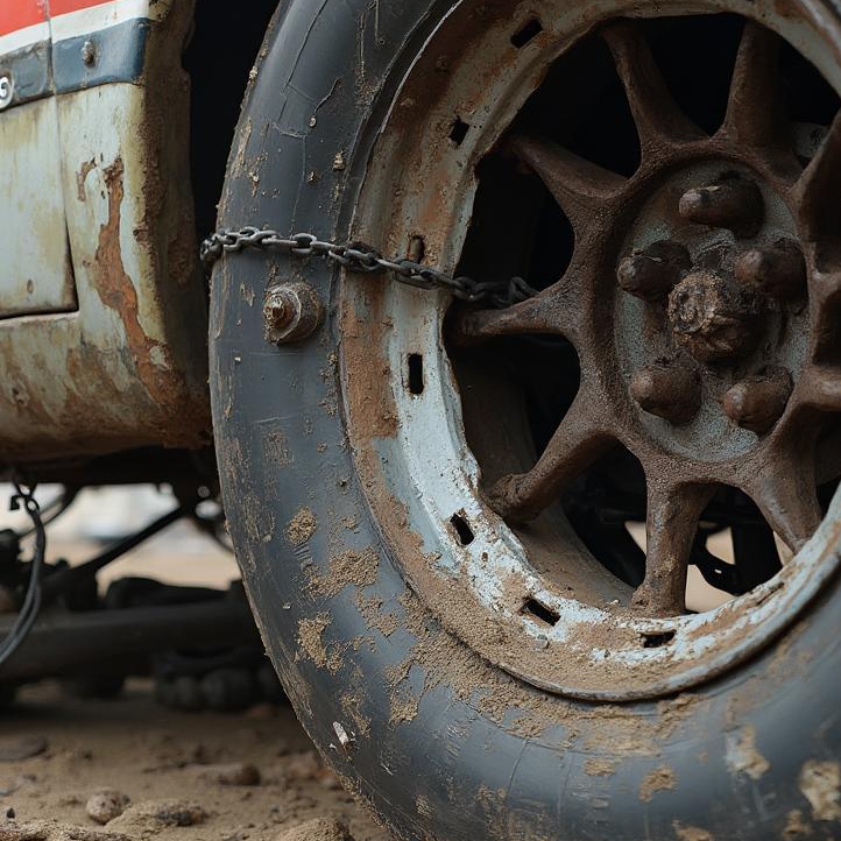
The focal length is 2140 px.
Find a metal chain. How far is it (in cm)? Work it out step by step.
Location: (366, 263)
Opposite edges: (204, 240), (534, 295)
Span in pixels = √((534 - 204)² + (295 - 240)²) = 335 px
Real span ≈ 18.1 cm
Distance = focal length × real span / span in pixels = 2140 × 18.1 / 335 = 115.6 cm
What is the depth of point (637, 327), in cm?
115.1
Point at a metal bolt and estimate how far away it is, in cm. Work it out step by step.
Location: (711, 317)
Opposite edges: (679, 282), (746, 352)
Span in pixels = √((746 - 679)² + (352 - 282)²) = 97 px
Real span ≈ 4.9 cm
Distance = focal length × real span / span in pixels = 2140 × 4.9 / 97 = 108.1 cm
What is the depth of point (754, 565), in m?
1.252
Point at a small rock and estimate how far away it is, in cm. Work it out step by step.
Location: (162, 814)
Opposite edges: (120, 817), (206, 813)
Span in pixels = √((206 - 120)² + (817 - 813)²) = 86 px
Real span ≈ 5.0 cm
Distance = focal length × real span / span in pixels = 2140 × 5.0 / 86 = 124.4 cm
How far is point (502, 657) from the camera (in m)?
1.065
